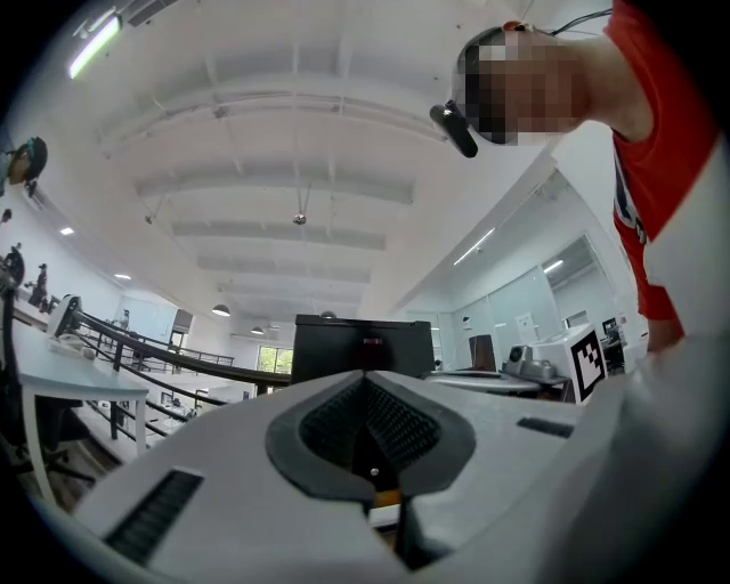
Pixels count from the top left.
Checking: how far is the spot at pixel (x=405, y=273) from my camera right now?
293 centimetres
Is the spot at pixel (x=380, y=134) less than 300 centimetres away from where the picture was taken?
Yes
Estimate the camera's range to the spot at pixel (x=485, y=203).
125 centimetres
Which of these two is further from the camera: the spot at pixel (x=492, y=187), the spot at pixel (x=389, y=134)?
The spot at pixel (x=389, y=134)
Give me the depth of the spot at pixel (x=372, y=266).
485 centimetres
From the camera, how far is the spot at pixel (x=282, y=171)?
227 centimetres
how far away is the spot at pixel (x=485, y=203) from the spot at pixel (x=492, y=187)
15 centimetres
